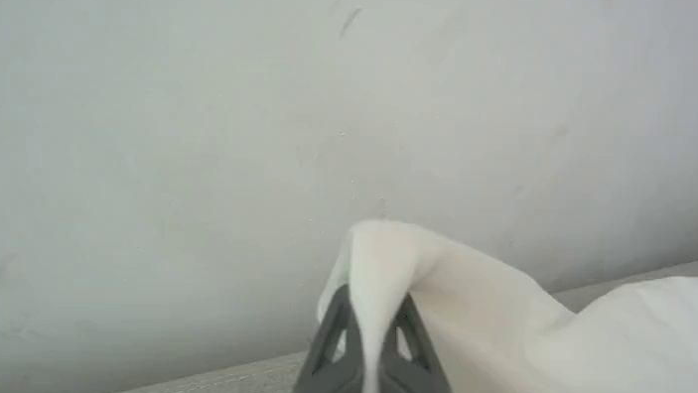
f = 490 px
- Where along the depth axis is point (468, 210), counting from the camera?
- 37.0 centimetres
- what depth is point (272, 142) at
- 29.0 centimetres
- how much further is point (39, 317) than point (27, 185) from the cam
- 6.3 centimetres
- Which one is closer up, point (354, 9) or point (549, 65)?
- point (354, 9)
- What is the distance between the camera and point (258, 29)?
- 24.6 centimetres
